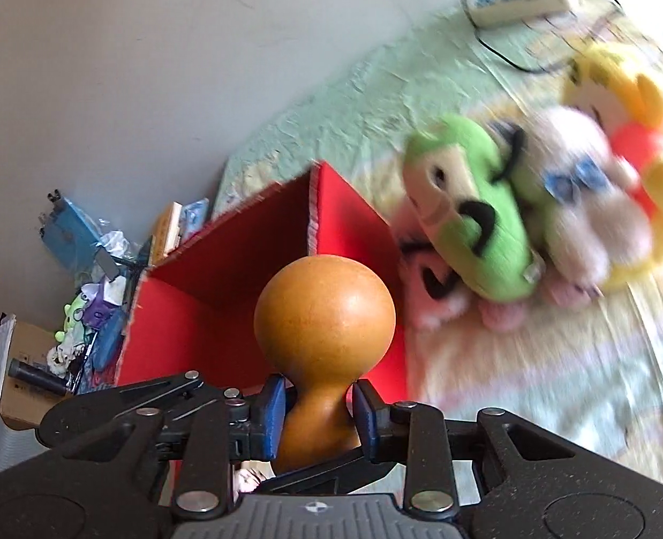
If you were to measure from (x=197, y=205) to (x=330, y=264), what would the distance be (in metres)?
0.771

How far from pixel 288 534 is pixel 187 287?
47.4 cm

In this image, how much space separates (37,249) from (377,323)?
1343mm

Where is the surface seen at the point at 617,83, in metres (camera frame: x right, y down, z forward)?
(0.192, -0.126, 0.194)

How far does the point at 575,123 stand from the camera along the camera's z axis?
0.657 feet

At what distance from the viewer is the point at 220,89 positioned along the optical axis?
0.689m

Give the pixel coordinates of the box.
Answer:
(263,272)

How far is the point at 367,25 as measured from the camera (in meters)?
0.592

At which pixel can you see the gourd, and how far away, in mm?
(325, 315), 117 mm

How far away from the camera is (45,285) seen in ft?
3.995

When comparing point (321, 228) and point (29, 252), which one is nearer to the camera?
point (321, 228)

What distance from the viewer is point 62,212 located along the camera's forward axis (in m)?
0.877

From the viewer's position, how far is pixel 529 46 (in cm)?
40.3

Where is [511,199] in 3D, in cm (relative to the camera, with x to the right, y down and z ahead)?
(10.9, -4.3, 22.2)

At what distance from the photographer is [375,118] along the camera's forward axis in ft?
1.756

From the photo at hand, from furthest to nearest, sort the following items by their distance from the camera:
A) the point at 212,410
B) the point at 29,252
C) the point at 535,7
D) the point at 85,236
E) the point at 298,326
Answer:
1. the point at 29,252
2. the point at 85,236
3. the point at 535,7
4. the point at 298,326
5. the point at 212,410

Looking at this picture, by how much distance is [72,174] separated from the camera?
82.6cm

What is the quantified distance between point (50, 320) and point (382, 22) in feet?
5.527

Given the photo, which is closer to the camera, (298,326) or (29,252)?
(298,326)
